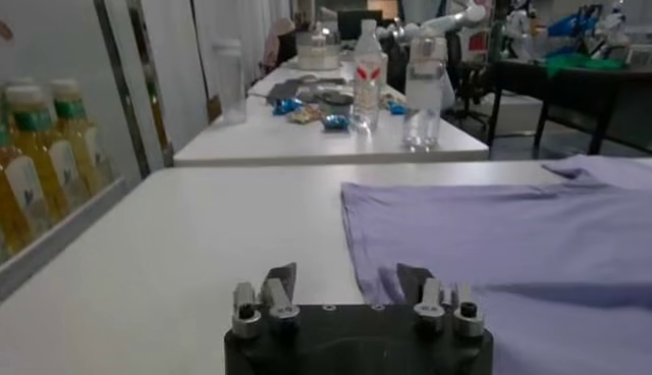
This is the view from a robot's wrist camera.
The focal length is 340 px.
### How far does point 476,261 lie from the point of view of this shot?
Approx. 32.1 cm.

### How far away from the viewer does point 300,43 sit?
Approx. 201.4 cm.

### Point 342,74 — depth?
Approx. 181.6 cm.

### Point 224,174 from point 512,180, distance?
Approx. 43.6 cm.

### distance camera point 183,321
Approx. 26.0 cm.

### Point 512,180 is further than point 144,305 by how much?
Approx. 21.6 cm.

